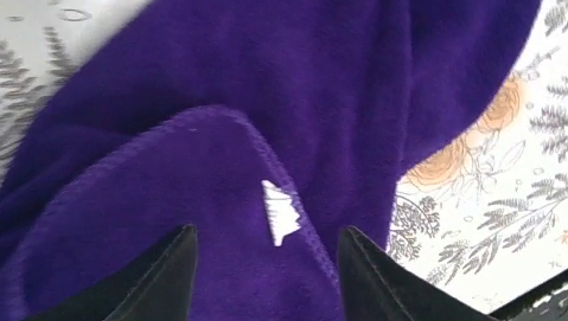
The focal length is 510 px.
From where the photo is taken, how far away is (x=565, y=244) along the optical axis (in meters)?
0.292

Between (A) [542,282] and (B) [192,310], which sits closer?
(B) [192,310]

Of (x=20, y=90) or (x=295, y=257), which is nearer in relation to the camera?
(x=20, y=90)

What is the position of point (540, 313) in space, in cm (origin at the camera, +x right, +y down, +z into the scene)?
(14.9, 8.9, 29.6)

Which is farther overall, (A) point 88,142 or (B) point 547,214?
(B) point 547,214

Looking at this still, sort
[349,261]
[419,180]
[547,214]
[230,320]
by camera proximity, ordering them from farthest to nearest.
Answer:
[547,214], [419,180], [230,320], [349,261]

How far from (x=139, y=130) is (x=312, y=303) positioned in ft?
0.339

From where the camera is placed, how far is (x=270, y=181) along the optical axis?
0.208m

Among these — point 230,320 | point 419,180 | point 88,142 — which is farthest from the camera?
point 419,180

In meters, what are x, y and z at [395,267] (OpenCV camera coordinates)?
(0.024, 0.023, 0.108)

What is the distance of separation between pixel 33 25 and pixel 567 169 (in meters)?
0.270

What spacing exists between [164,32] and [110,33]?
0.067 ft

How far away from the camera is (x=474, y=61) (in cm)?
22.9

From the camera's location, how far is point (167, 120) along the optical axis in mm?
199

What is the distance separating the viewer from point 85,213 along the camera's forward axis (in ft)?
0.584

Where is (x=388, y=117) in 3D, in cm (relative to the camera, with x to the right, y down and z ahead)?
(4.4, -1.8, 21.9)

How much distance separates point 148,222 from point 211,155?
0.114ft

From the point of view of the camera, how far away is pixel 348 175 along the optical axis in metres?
0.225

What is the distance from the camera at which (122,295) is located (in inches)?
3.54

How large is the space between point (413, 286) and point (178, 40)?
13.6 cm

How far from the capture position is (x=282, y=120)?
21.1 cm

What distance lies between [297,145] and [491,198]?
0.119 m

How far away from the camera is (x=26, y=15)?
0.183 meters
